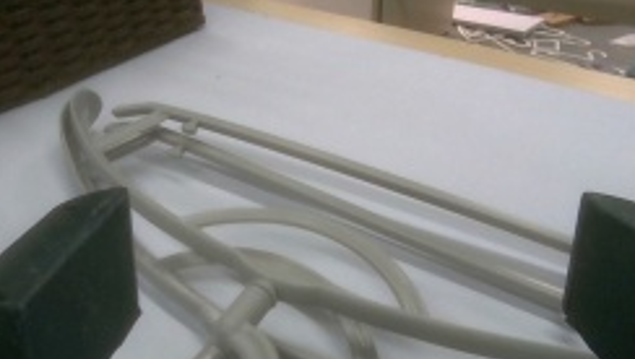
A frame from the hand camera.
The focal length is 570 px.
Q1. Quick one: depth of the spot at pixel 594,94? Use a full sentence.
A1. Looking through the camera, the spot at pixel 594,94 is about 42.4cm away.

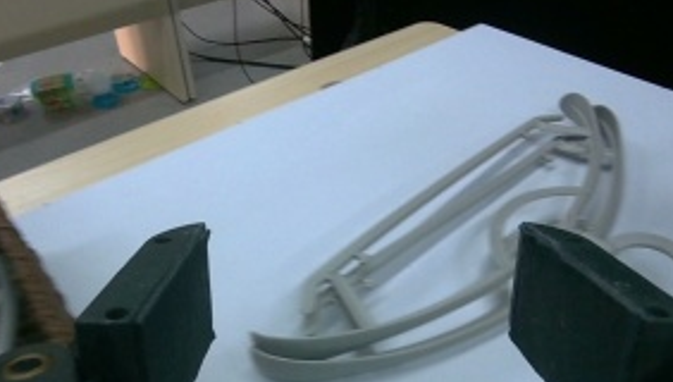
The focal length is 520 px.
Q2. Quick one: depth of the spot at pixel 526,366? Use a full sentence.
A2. Looking through the camera, the spot at pixel 526,366 is about 31.7cm away.

